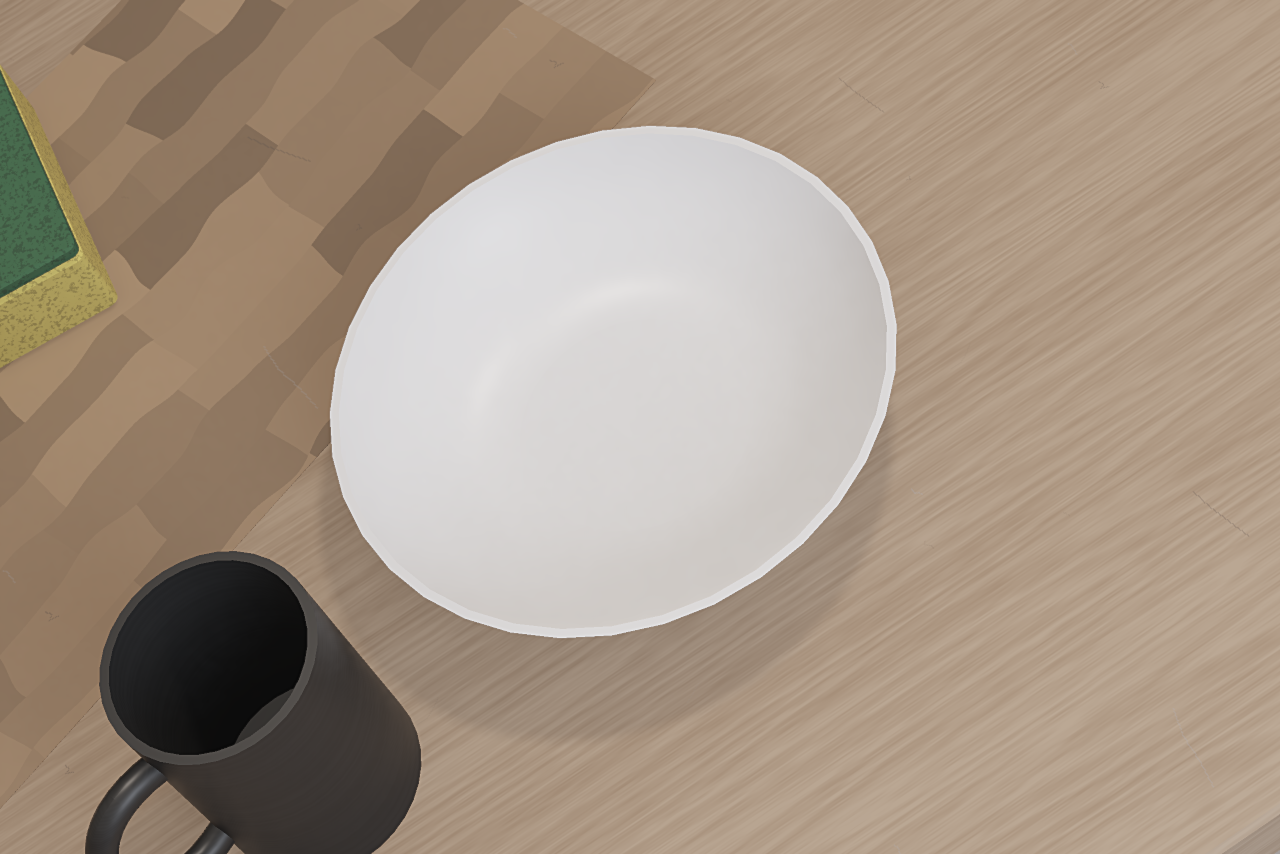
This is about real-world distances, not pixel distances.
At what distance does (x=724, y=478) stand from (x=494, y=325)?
0.331ft

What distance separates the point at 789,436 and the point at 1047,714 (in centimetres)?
12.7

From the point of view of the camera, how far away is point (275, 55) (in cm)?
104.5

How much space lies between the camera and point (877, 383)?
871mm

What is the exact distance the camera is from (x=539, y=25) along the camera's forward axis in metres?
1.019

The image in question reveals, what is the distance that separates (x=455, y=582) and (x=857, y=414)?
13.6 centimetres

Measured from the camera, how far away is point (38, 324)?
996mm

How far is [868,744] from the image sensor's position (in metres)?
0.850

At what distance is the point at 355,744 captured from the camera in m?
0.838

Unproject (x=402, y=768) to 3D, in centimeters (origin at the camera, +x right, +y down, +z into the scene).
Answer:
(-7.3, 10.5, 87.1)

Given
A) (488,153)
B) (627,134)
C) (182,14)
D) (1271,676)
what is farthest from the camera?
(182,14)

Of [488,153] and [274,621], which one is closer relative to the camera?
[274,621]

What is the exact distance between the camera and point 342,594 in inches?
36.39

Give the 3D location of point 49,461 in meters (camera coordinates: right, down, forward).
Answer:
(-0.205, 0.012, 0.981)

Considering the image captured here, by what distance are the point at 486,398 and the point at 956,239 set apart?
164mm

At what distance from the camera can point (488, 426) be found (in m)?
0.936

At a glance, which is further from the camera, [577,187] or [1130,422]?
[577,187]

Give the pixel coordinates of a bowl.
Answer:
(613,381)
